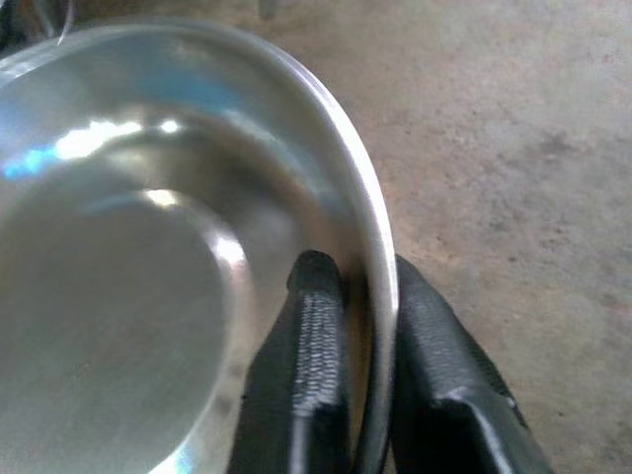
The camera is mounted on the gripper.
How far away does the spot at pixel (159, 332) sit from the point where this was shot? -> 116 mm
What's the z-distance of the spot at pixel (454, 263) from the camera? -> 108 mm
Estimate depth: the spot at pixel (153, 429). -> 105 mm
